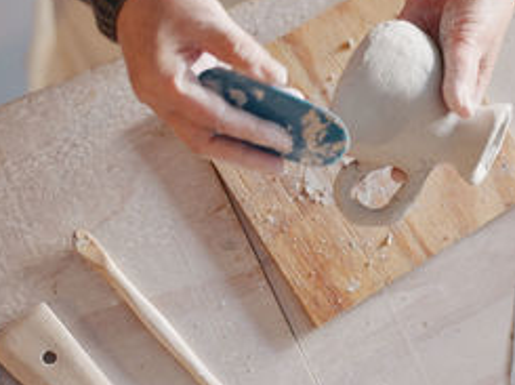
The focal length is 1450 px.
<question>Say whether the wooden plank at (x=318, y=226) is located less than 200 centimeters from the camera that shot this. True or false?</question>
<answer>True</answer>
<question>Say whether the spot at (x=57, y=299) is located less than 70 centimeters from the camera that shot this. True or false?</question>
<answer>False</answer>
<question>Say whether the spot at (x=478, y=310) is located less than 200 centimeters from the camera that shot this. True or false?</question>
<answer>True</answer>
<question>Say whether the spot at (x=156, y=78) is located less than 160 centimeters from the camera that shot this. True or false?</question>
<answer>True</answer>
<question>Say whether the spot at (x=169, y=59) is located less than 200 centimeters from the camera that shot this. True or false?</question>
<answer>True</answer>
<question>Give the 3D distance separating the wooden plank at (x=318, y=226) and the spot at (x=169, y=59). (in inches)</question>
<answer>8.8 inches</answer>
